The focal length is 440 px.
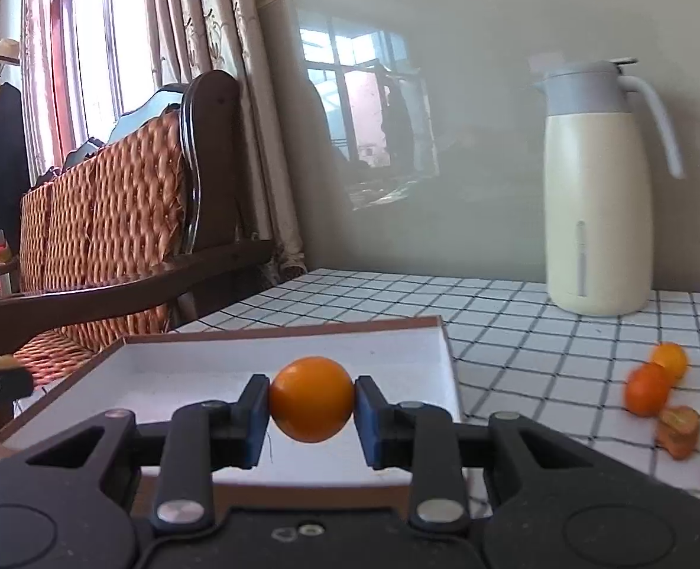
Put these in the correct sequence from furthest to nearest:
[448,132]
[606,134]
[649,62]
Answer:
[448,132] → [649,62] → [606,134]

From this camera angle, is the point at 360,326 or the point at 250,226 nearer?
the point at 360,326

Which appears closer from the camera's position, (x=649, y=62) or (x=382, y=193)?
(x=649, y=62)

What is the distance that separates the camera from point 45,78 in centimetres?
153.8

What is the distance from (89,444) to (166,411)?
1.033 feet

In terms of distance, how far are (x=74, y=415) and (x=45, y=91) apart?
1.968 m

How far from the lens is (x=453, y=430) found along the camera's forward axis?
0.281 feet

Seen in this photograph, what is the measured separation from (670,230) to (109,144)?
122.7 centimetres

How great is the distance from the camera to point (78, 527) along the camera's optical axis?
0.045 meters

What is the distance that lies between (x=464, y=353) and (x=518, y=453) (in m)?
0.346

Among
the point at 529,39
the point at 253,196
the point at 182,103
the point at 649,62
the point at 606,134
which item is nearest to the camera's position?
the point at 606,134

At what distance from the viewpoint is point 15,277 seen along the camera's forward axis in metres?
1.813

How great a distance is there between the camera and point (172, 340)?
423 mm

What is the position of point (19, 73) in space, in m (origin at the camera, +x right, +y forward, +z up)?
(-1.739, 1.657, 1.144)

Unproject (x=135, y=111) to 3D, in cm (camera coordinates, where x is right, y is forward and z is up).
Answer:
(-51.6, 92.4, 42.4)

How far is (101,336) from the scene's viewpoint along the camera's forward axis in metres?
0.974

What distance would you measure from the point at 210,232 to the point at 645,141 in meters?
0.705

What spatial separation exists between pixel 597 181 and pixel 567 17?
0.261 meters

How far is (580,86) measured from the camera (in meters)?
0.379

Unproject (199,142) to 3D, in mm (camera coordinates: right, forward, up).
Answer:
(-263, 721, 252)

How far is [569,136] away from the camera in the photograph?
40.2cm

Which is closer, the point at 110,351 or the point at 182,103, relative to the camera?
the point at 110,351

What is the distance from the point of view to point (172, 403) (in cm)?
37.1
